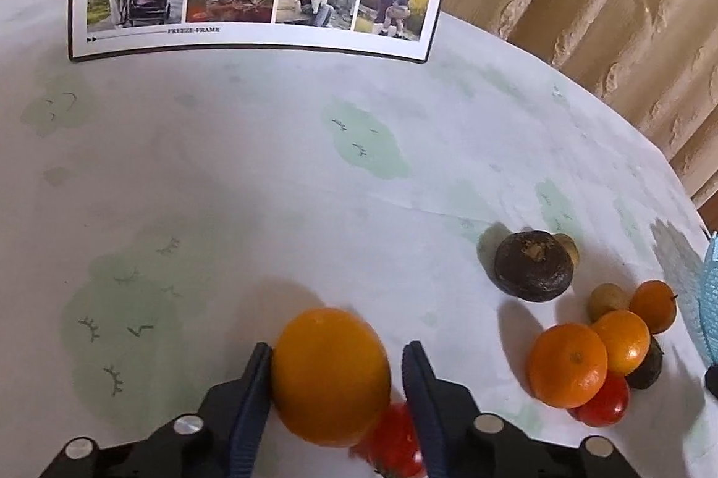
Can I get the width of the orange fruit at (330, 370)? (in centimeters) Just the number.
Answer:
3.4
When you look at this photo, can you tell me which of the two, the orange fruit at (330, 370) or the large orange at (621, 331), is positioned farther away from the camera that took it?
Answer:
large orange
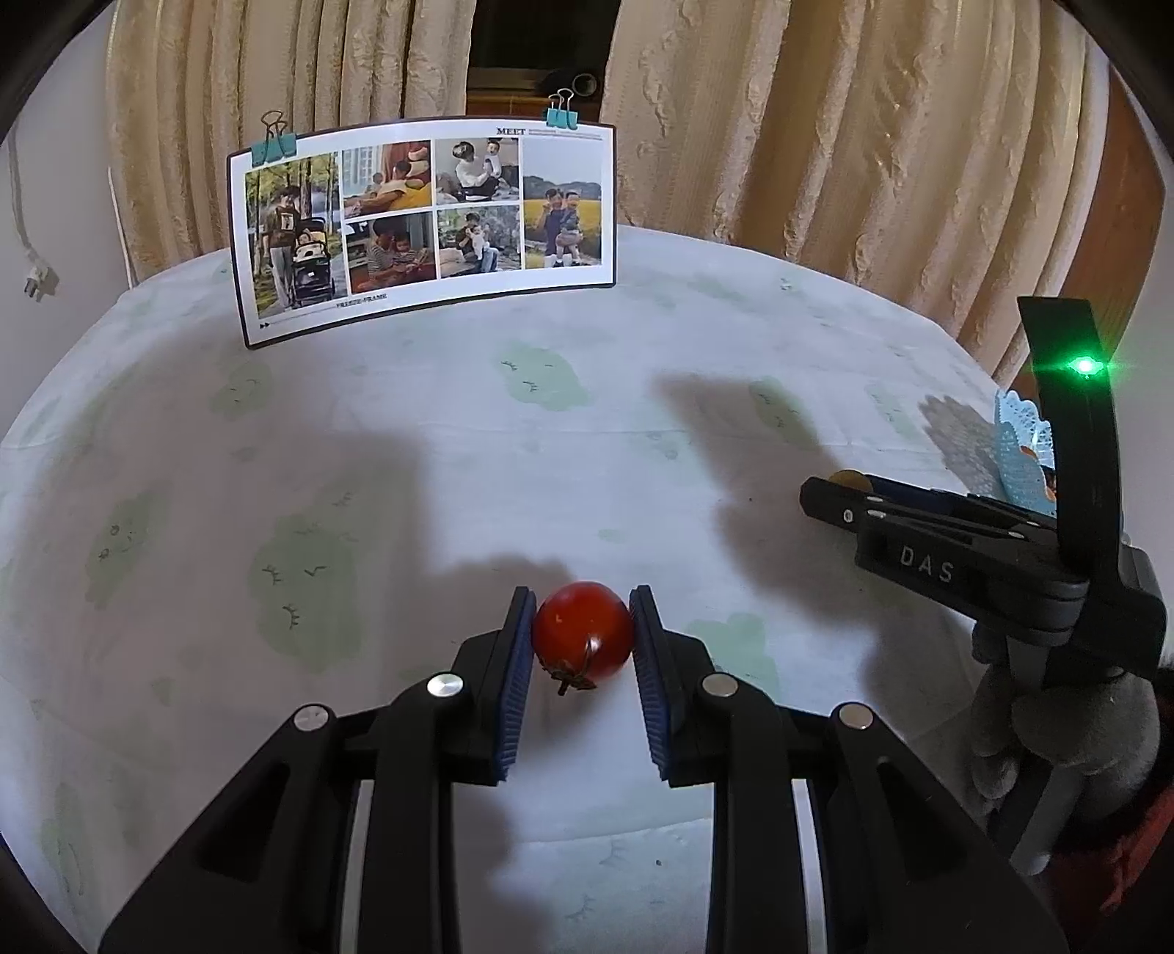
Can I get the width of the red fruit? (in centimeters) Just the number.
Answer:
2.5
When you look at this photo, can you tell me which of the two, the clipped photo sheet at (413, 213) or the red fruit, is positioned farther away from the camera that took it?
Answer:
clipped photo sheet
